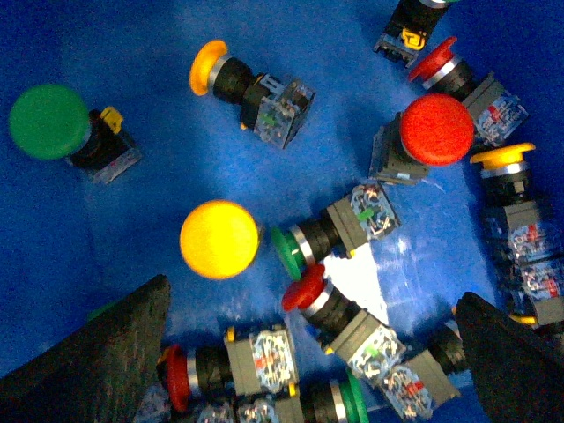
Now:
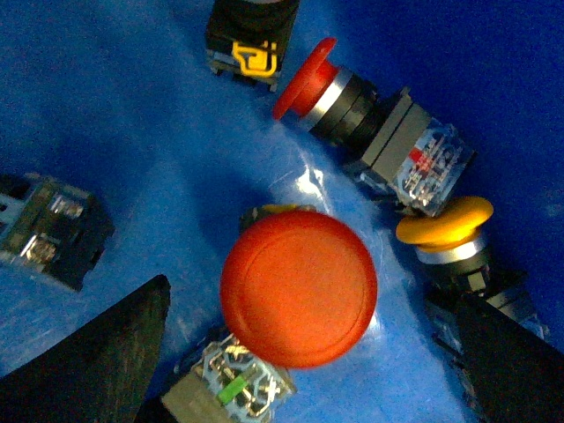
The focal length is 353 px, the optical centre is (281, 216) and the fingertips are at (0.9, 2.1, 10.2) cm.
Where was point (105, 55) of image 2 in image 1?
[319, 33]
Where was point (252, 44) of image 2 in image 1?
[413, 31]
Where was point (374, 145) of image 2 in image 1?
[467, 100]
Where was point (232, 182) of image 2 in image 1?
[371, 113]
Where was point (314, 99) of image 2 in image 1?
[436, 69]
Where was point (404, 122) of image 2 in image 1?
[487, 90]
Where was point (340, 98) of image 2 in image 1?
[452, 70]
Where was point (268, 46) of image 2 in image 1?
[421, 33]
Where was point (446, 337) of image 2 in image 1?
[492, 231]
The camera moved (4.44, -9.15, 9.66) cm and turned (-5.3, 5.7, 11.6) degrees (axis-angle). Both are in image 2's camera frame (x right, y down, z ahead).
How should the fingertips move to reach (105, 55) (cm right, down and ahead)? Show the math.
Match in image 1: (319, 33)
Lens distortion: small
With the camera's turn undone = (319, 33) rotated by (5.3, -5.7, -11.6) degrees = (242, -11)
Disparity in x = 242 - 105 = 137 px
Pixels from centre = 242 - 281 = -39 px
Depth = (focal length × move right - pixels from centre × move ahead) / disparity = (353 × 4.44 - (-39) × 9.66) / 137 = (1567.32 - (-376.74)) / 137 = 1944.06 / 137 = 14.2 cm
Right of the camera = (x - centre x) × depth / focal length = (105 - 281) × 14.2 / 353 = -7.1 cm
Down from the camera = (y - centre y) × depth / focal length = (55 - 216) × 14.2 / 353 = -6.5 cm
From the fingertips = (right, down, depth) - fingertips = (-7.1, -6.5, 14.2) - (0.9, 2.1, 10.2) = (-8.0, -8.6, 4.0) cm
Between the fingers? no
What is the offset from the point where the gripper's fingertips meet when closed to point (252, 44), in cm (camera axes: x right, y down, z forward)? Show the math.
Match in image 1: (413, 31)
Lens distortion: small
With the camera's turn undone = (413, 31) rotated by (5.3, -5.7, -11.6) degrees = (337, -27)
Disparity in x = 337 - 252 = 85 px
Pixels from centre = 337 - 281 = 56 px
Depth = (focal length × move right - pixels from centre × move ahead) / disparity = (353 × 4.44 - 56 × 9.66) / 85 = (1567.32 - 540.96) / 85 = 1026.36 / 85 = 12.1 cm
Right of the camera = (x - centre x) × depth / focal length = (252 - 281) × 12.1 / 353 = -1.0 cm
Down from the camera = (y - centre y) × depth / focal length = (44 - 216) × 12.1 / 353 = -5.9 cm
From the fingertips = (right, down, depth) - fingertips = (-1.0, -5.9, 12.1) - (0.9, 2.1, 10.2) = (-1.9, -8.0, 1.9) cm
Between the fingers? no
